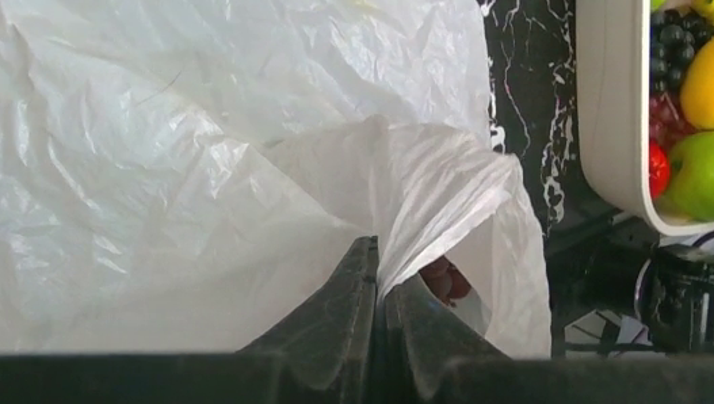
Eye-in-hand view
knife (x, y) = knife not visible
the bag at column 434, row 193 depth from viewpoint (centimetres) = 13
estimated depth of the spot at pixel column 417, row 303 (centimetres) = 10
